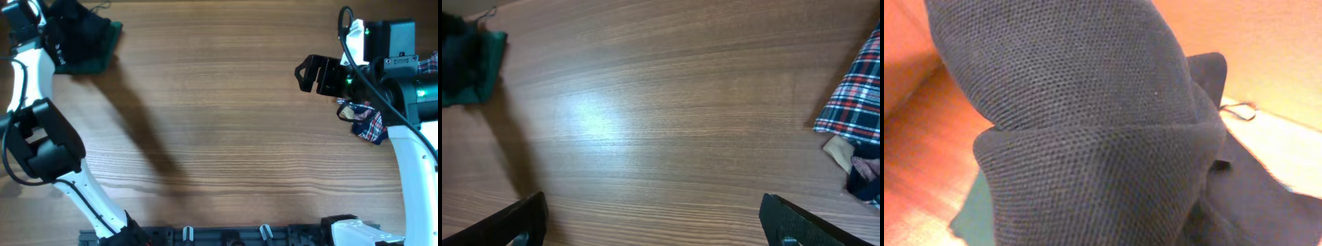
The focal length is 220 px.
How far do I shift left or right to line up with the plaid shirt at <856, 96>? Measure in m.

Right by 0.273 m

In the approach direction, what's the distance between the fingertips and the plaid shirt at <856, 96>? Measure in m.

About 0.223 m

